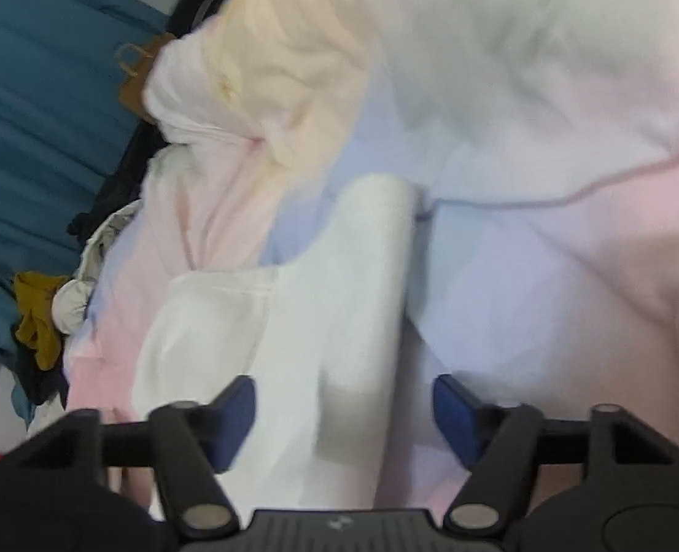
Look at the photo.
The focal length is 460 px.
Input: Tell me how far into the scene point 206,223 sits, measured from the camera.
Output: Its depth is about 40.9 cm.
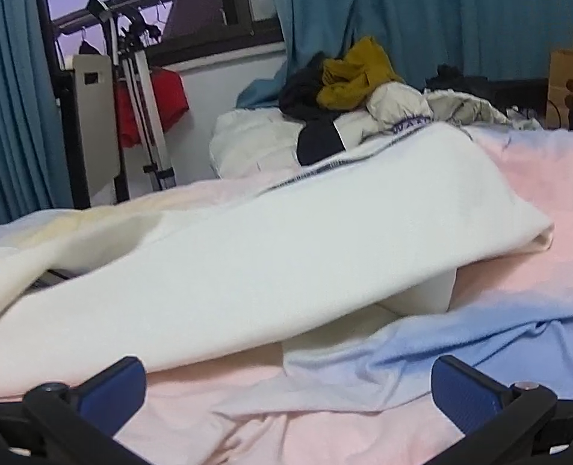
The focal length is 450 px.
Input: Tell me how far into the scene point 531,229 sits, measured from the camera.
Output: Its depth is about 34.4 cm.
